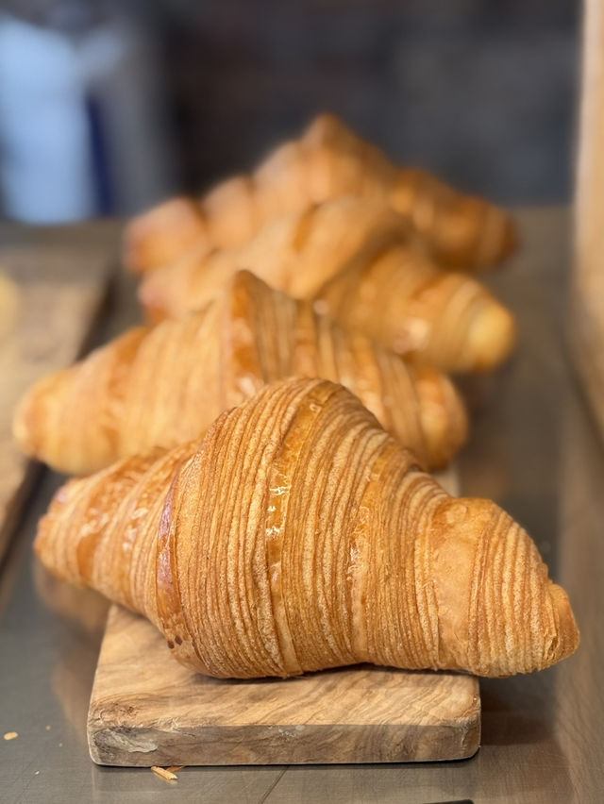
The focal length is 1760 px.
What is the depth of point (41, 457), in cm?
67.7
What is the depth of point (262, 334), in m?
0.616
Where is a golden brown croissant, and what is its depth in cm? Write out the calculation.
Pixel: (308, 549)
Edges: (55, 500), (568, 602)
Apparent size = √((568 - 55)² + (602 - 500)²) = 523 px
True size ≈ 15.5 cm
Depth = focal length · true size / apparent size = 1760 · 15.5 / 523 = 52.2 cm
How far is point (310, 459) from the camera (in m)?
0.527
